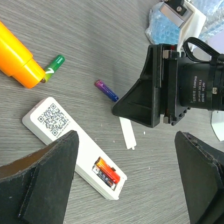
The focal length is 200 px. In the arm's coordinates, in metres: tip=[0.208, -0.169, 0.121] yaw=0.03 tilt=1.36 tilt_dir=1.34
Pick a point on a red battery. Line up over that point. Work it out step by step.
Red battery: pixel (107, 170)
Where the gripper would land: (48, 153)
Error right in the picture ≈ 0.070 m
Error up in the picture ≈ -0.014 m
Picture right, in the arm's axes = (cos(yaw), sin(yaw)) = (cos(0.03), sin(0.03)) = (1.000, 0.030)
Picture up, in the arm's axes = (-sin(yaw), cos(yaw)) = (-0.030, 1.000)
Move = error right × picture right + error up × picture up = 0.070 × (1.000, 0.030) + (-0.014) × (-0.030, 1.000) = (0.070, -0.012) m
New position = tip + move = (0.208, -0.169) + (0.070, -0.012) = (0.278, -0.181) m
Distance to move = √(0.070² + (-0.012)²) = 0.071 m
Lined up to begin with (within 0.02 m)? 0.071 ≥ 0.02, so no
